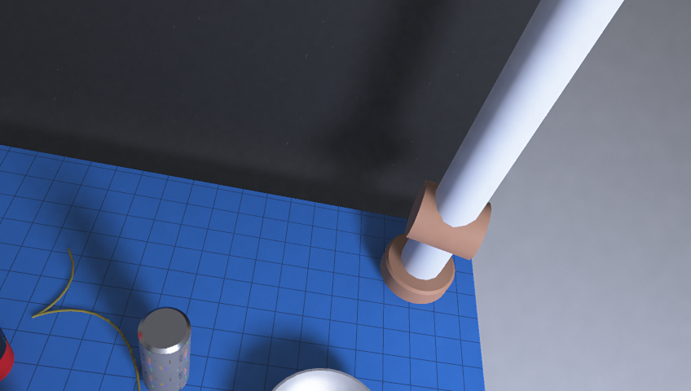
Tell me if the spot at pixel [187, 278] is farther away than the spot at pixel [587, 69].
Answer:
no
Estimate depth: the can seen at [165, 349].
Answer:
approx. 58 centimeters
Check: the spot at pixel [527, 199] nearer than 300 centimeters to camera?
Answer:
yes
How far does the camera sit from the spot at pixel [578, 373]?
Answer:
approx. 166 centimeters
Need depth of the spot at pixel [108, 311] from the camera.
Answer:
approx. 73 centimeters
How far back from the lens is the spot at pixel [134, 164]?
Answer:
approx. 99 centimeters
